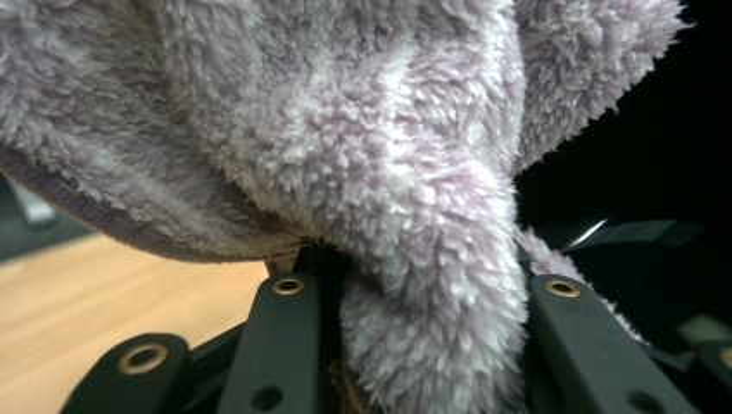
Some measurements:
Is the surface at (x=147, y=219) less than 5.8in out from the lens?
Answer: yes
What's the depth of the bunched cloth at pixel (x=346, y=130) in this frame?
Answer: 64mm
